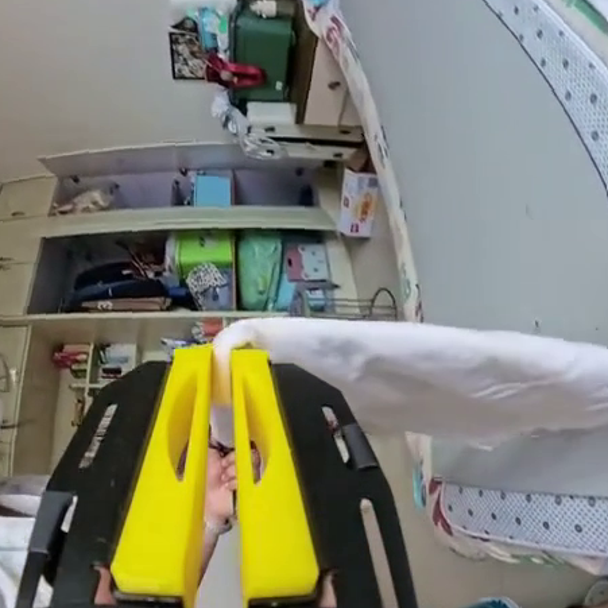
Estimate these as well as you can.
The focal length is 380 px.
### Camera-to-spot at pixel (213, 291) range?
Maybe 12.2 ft.

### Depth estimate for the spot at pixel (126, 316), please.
That's 11.0 ft.

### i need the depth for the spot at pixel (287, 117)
Depth: 10.1 ft.

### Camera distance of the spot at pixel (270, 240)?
I'd estimate 13.2 ft.

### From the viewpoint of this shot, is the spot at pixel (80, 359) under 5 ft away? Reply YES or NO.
NO

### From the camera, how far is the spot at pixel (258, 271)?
Close to 12.8 ft.

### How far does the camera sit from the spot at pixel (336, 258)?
Close to 13.5 ft.

